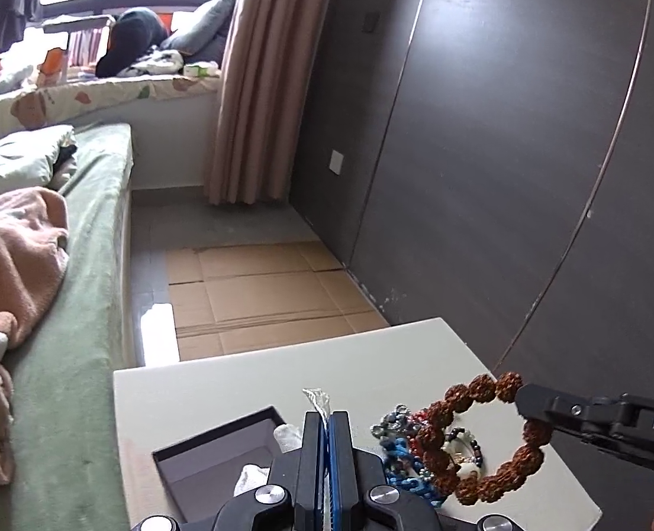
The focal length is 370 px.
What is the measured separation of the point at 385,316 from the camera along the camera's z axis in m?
1.220

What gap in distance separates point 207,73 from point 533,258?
1.484m

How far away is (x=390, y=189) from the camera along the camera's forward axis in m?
1.164

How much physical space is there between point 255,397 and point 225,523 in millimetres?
289

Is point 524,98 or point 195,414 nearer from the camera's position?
point 195,414

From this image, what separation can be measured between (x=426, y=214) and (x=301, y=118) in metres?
0.990

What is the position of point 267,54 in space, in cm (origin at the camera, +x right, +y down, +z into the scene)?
(-24.3, -90.7, 135.0)

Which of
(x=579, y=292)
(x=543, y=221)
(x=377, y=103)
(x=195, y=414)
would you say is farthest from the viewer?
(x=377, y=103)

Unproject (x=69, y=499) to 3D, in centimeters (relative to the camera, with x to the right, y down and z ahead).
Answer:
(-21.0, 17.6, 19.2)

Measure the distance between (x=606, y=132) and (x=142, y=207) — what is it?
1783 mm

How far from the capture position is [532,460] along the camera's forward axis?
0.172 m

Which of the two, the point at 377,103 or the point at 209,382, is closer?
the point at 209,382

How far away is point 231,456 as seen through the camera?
26.1 cm

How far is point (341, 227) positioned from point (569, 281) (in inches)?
37.40

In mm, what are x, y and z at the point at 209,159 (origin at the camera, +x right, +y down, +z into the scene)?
(-528, -500, 1564)

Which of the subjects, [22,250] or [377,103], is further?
[377,103]

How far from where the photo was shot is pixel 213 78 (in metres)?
1.441

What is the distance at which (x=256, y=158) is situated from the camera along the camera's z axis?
5.228 ft

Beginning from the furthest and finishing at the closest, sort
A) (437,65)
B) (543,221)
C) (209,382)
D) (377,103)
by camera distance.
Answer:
(377,103) → (437,65) → (543,221) → (209,382)

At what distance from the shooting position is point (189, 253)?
134.8 centimetres

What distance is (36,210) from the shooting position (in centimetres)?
46.1

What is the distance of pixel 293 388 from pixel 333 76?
1.448 metres

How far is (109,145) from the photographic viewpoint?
1.002 metres
